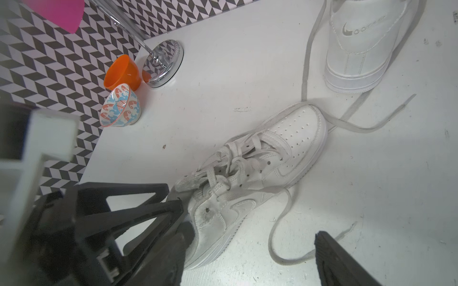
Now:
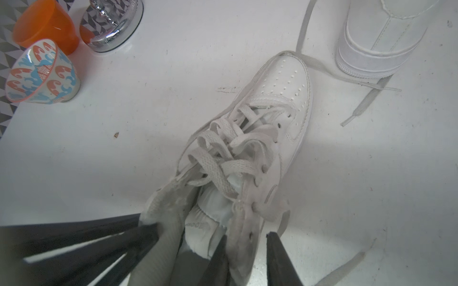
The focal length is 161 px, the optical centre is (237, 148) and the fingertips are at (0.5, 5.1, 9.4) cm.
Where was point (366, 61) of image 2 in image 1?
[343, 82]
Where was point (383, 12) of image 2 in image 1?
[342, 50]
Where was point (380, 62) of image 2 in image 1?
[354, 82]
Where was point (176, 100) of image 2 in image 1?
[205, 119]
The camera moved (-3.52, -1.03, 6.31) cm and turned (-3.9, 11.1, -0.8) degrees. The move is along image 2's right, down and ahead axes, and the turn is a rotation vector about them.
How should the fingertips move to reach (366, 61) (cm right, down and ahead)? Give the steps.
Match in image 1: (343, 82)
Lens distortion: small
With the camera's turn undone = (343, 82) rotated by (3.9, -11.1, 0.8) degrees = (306, 77)
Disparity in x = 306 - 366 = -60 px
Pixels from centre = 306 - 237 = 69 px
Depth = (focal length * move right - pixels from centre * move ahead) / disparity = (161 * (-3.52) - 69 * 6.31) / (-60) = (-566.72 - 435.39) / (-60) = -1002.11 / (-60) = 16.7 cm
Right of the camera: about 13.4 cm
Down from the camera: about -8.5 cm
Offset = (right, down, depth) - fingertips = (13.4, -8.5, 16.7) - (0.5, 5.1, 9.4) = (12.9, -13.6, 7.3) cm
Between the fingers? no
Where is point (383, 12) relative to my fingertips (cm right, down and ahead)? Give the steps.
Match in image 1: (342, 50)
Lens distortion: small
With the camera's turn undone = (342, 50) rotated by (3.9, -11.1, 0.8) degrees = (307, 46)
Disparity in x = 307 - 383 = -76 px
Pixels from centre = 307 - 237 = 70 px
Depth = (focal length * move right - pixels from centre * move ahead) / disparity = (161 * (-3.52) - 70 * 6.31) / (-76) = (-566.72 - 441.7) / (-76) = -1008.42 / (-76) = 13.3 cm
Right of the camera: about 12.1 cm
Down from the camera: about -10.6 cm
Offset = (right, down, depth) - fingertips = (12.1, -10.6, 13.3) - (0.5, 5.1, 9.4) = (11.6, -15.7, 3.9) cm
Between the fingers? no
